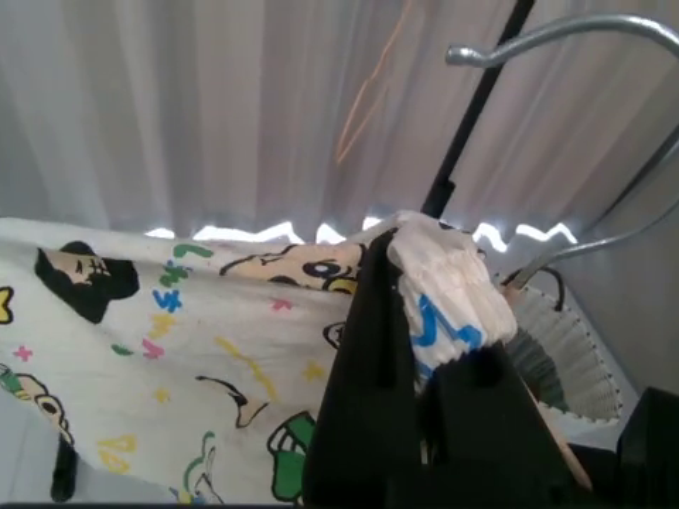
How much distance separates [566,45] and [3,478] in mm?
1666

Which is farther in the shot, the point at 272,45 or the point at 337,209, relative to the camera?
the point at 337,209

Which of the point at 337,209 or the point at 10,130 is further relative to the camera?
the point at 337,209

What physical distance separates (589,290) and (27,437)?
1.761 metres

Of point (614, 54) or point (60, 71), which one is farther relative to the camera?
point (614, 54)

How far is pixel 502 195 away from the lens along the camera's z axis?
159.7 cm

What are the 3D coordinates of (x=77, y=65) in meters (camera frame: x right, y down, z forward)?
(-0.562, -0.407, 1.017)

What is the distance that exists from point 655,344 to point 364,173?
109.5cm

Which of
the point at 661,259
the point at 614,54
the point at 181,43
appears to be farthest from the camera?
the point at 661,259

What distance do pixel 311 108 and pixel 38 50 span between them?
0.600m

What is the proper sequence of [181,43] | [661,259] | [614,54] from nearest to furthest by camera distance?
[181,43], [614,54], [661,259]

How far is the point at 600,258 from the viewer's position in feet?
5.253

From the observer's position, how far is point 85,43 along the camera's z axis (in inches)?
38.67

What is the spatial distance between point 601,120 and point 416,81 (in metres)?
0.628

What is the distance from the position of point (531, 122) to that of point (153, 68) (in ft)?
3.393

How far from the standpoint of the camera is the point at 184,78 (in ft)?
3.580

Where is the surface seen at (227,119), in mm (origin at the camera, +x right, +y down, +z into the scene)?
(-286, -348, 1203)

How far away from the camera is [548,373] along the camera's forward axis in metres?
1.111

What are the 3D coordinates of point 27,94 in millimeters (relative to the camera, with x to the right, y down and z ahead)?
(-688, -356, 1052)

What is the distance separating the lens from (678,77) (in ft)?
4.166

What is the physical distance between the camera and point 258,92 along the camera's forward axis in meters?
1.154

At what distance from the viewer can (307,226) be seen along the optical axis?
1533 mm

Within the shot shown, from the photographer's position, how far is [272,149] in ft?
4.283
